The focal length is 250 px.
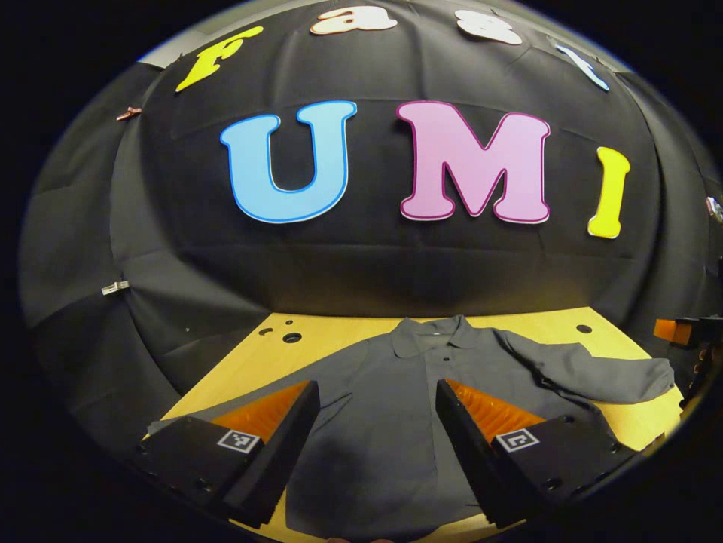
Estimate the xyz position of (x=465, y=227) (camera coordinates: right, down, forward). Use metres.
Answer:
(0.223, -0.110, 0.480)

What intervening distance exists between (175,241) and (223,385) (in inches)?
20.04

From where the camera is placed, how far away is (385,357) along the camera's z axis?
484 mm

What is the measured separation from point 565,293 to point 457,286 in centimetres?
36.3

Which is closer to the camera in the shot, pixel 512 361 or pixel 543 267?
pixel 512 361

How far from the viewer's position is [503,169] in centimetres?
39.7

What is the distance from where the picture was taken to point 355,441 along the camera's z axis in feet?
0.88

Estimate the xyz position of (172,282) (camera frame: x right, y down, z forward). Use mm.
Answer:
(-592, 34, 583)

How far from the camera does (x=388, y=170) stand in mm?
447

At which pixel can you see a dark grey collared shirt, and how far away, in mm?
[377, 430], 292 mm

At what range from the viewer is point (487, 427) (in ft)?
0.26

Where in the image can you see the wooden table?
(324, 348)

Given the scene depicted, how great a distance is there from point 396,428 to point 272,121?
71.4 cm

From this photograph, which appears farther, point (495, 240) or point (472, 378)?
point (495, 240)

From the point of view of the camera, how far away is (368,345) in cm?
52.4

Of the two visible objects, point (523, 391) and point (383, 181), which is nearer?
point (523, 391)

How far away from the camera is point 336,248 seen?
552 mm

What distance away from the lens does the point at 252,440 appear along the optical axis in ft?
0.22

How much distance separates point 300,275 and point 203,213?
0.34 meters
